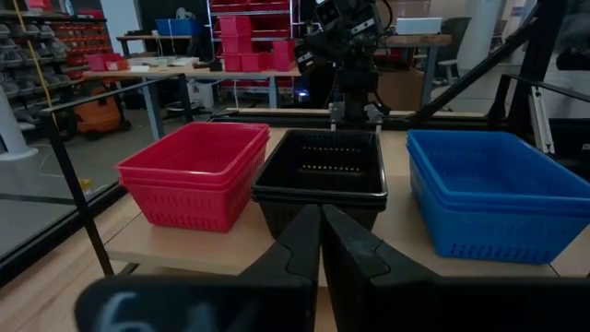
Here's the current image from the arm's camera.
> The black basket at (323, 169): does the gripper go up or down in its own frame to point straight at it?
down
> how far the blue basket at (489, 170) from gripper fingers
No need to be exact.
34 cm
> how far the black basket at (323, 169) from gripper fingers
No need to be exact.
30 cm
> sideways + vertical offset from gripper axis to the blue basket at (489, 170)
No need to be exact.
right: 22 cm; down: 7 cm
